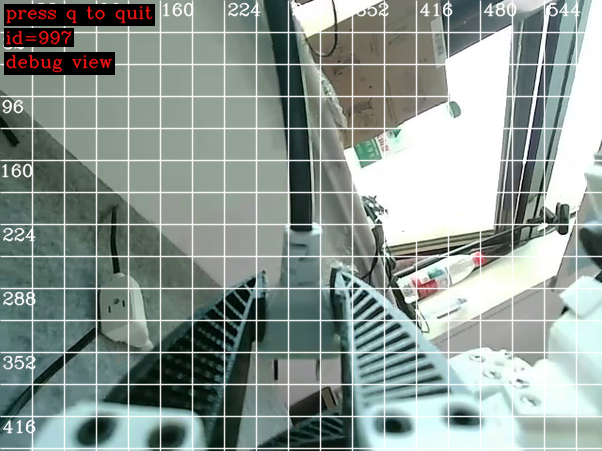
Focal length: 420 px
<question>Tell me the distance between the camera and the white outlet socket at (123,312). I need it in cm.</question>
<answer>33.6</answer>
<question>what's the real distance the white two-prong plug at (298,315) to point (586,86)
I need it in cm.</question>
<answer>161.2</answer>
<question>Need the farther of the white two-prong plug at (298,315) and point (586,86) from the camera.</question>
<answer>point (586,86)</answer>
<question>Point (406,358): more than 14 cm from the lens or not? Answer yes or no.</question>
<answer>no</answer>
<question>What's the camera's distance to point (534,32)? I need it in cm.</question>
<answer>124.6</answer>
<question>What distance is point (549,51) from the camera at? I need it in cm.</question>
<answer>128.2</answer>
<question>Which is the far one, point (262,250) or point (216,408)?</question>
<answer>point (262,250)</answer>
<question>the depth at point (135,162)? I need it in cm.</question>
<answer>47.2</answer>
